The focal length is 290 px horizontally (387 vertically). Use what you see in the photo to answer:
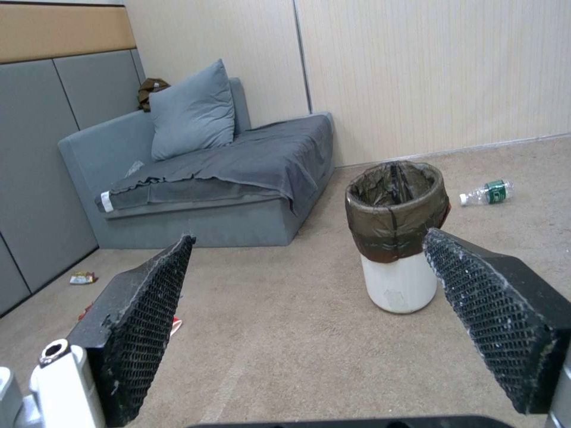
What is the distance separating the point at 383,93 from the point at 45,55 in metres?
1.933

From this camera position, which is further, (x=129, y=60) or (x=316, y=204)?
(x=129, y=60)

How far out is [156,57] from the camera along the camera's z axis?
2149 mm

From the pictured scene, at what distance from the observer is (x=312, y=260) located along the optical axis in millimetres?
1143

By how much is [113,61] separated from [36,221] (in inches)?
37.26

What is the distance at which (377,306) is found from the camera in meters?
0.855

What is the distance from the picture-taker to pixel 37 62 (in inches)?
63.14

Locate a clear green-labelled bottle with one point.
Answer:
(486, 192)

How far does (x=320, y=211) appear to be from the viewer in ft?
4.817

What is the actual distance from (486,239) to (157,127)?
6.276 ft

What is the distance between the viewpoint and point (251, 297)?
1.063 metres

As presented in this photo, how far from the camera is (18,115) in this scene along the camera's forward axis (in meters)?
1.518

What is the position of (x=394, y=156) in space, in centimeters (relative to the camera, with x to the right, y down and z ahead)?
(66.8, -27.9, 176.1)

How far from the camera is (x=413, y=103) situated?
1.618m

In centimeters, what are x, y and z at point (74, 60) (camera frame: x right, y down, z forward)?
(-128.6, -72.1, 177.4)

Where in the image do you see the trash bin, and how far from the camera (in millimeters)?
(397, 235), 725 millimeters

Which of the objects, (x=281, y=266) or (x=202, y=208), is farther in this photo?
(x=202, y=208)

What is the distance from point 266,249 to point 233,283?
0.714 ft

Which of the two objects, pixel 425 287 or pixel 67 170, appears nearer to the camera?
pixel 425 287
